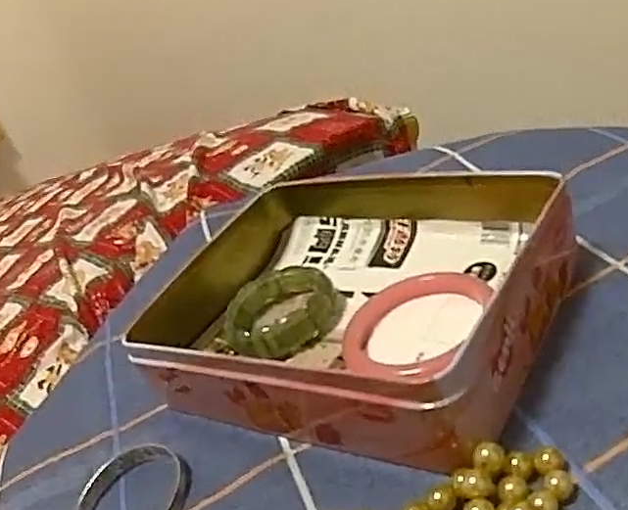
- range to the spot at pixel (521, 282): 0.23 meters
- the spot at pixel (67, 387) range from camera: 0.38 meters
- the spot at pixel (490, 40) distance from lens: 1.39 meters
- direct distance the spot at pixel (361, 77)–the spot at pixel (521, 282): 1.54 meters
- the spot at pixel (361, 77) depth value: 1.67 meters
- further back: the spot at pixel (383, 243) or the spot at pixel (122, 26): the spot at pixel (122, 26)
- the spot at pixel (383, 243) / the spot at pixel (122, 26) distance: 2.05 meters
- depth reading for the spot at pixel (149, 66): 2.10 meters
